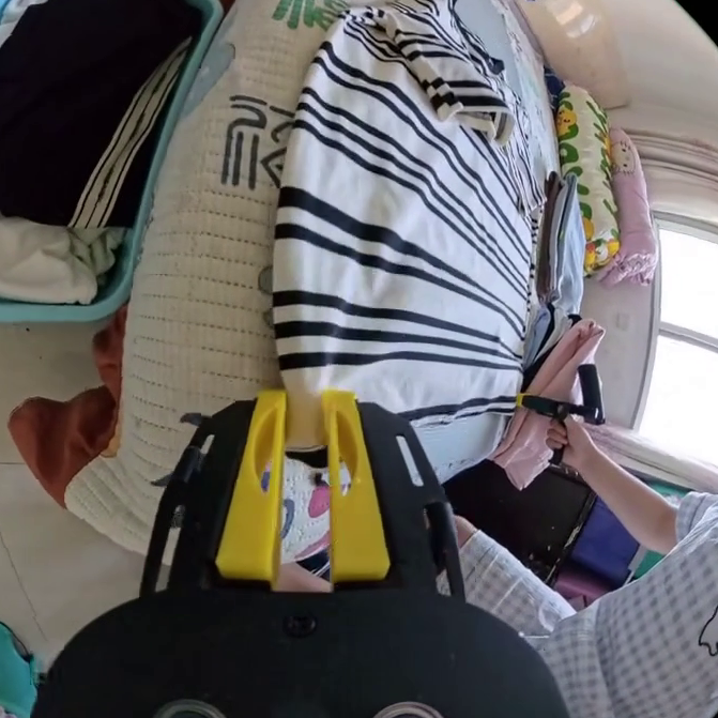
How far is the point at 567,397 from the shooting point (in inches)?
23.19

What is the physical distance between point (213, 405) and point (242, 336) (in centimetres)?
4.5

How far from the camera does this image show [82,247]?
259 millimetres

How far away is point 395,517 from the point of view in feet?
0.231

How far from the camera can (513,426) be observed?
61.3 centimetres

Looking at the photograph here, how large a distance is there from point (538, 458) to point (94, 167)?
968 mm

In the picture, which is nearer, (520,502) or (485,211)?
(485,211)

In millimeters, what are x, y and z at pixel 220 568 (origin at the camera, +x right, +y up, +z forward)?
(-30, -48, 52)

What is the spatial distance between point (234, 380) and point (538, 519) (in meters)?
1.511

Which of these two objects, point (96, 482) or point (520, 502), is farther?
point (520, 502)

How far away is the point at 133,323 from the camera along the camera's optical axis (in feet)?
0.524

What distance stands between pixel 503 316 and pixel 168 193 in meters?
0.454

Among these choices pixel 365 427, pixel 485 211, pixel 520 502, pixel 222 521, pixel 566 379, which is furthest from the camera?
pixel 520 502

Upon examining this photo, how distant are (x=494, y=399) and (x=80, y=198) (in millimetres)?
632

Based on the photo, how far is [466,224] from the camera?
1.032ft

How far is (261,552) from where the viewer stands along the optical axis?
2.26 inches

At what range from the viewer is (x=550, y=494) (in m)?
1.128

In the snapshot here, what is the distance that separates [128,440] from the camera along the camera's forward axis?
0.158 m

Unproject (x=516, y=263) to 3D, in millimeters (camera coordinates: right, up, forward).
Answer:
(272, 164, 472)

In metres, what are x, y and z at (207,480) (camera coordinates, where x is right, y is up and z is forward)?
(-0.041, -0.033, 0.071)

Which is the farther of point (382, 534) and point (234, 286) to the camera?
point (234, 286)

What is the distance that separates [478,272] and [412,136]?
181 millimetres

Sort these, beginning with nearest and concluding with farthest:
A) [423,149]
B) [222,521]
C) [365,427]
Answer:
1. [222,521]
2. [365,427]
3. [423,149]
